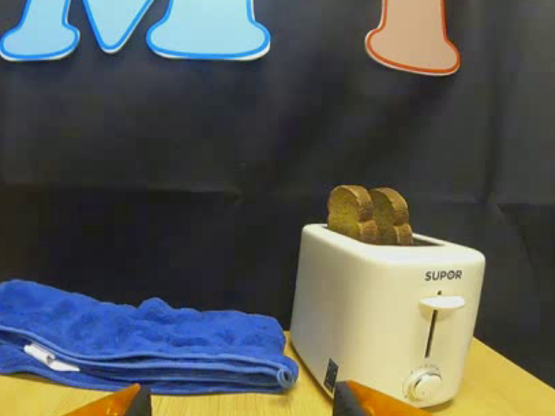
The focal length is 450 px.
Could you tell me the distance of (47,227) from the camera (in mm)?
478

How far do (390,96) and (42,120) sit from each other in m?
0.446

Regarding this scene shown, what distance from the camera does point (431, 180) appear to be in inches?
22.56

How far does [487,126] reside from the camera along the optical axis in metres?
0.588

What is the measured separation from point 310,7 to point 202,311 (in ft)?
1.524

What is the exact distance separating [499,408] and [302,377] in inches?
7.84

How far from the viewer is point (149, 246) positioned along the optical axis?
500 mm

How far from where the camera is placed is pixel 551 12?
0.564 meters

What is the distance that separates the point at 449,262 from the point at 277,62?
0.342 metres

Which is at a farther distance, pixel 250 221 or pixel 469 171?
pixel 469 171

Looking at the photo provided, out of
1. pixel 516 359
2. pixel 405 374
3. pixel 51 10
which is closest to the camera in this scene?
pixel 405 374

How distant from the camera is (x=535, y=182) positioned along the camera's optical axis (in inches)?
22.11

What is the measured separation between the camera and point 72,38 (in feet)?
1.490

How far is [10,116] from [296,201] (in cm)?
37.7

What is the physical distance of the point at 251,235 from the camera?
0.522 metres

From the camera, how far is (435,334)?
31.8 cm

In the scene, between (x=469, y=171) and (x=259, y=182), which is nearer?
(x=259, y=182)

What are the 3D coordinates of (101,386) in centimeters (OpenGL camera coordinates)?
(-14.6, -17.5, -32.3)

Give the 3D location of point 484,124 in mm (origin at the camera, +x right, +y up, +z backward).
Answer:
(310, 137, -587)

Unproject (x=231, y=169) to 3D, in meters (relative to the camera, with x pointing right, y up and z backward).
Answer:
(-0.054, 0.051, -0.509)

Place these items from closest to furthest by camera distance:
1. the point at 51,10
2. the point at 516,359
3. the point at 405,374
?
the point at 405,374 < the point at 51,10 < the point at 516,359

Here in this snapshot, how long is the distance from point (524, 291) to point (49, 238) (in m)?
0.652

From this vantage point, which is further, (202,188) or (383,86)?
(383,86)
